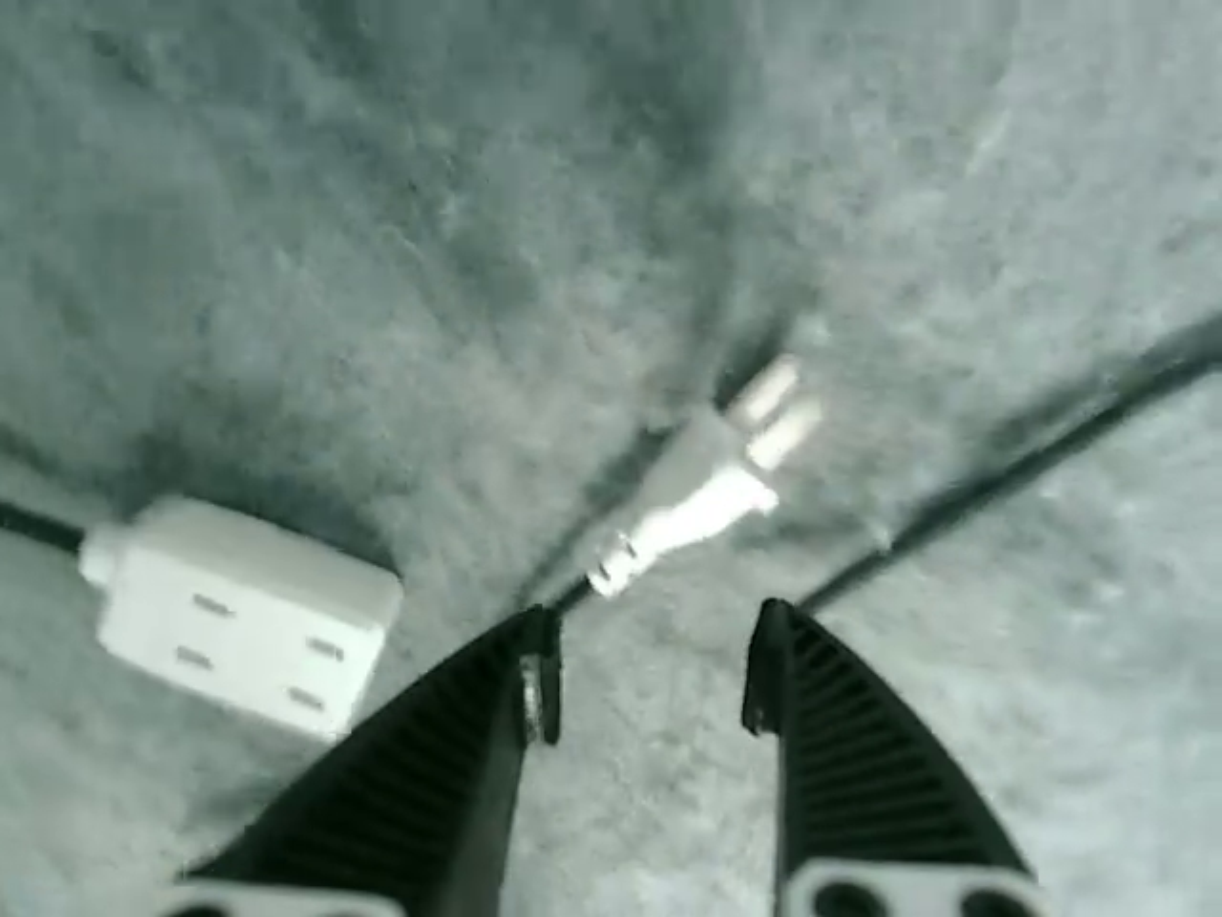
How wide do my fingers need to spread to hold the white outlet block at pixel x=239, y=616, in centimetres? I'd estimate 3.4 centimetres.
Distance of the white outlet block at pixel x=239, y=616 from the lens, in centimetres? Depth: 15.7 centimetres.
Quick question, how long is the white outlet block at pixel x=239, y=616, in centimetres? It measures roughly 5.9 centimetres.
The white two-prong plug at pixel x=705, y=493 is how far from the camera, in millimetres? Around 165 millimetres.
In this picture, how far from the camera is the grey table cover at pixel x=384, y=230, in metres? The camera is 0.146 metres from the grey table cover at pixel x=384, y=230.
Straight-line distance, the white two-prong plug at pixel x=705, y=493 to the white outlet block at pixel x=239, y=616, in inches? Just about 3.5 inches.
